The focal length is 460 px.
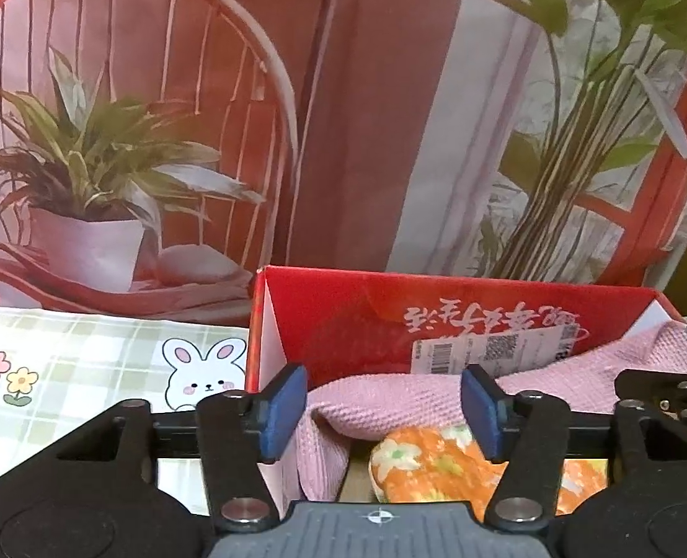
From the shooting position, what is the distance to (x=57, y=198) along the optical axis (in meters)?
0.39

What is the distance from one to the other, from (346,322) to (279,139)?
0.597 ft

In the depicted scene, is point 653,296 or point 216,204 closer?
point 653,296

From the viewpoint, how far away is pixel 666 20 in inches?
12.48

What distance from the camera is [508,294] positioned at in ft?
0.93

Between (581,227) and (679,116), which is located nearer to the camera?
(679,116)

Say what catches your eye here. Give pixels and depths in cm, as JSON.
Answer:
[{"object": "pink knitted cloth", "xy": [390, 403], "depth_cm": 27.3}, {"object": "red cardboard box", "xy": [341, 316], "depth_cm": 28.1}]

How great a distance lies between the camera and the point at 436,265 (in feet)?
1.63

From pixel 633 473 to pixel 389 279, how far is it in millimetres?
213

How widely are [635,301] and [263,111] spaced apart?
0.33 m

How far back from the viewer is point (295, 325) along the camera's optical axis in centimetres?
28.2

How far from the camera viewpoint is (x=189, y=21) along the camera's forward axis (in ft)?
1.02

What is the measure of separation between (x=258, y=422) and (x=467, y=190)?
1.308ft

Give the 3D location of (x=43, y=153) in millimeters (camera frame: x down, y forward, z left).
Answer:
(-115, 365, 290)

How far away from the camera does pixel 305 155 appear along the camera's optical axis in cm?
39.3

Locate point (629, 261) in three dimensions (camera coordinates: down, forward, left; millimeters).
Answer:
(-19, 494, -349)

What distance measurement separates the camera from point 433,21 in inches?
12.88

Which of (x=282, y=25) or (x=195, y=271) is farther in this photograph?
(x=195, y=271)
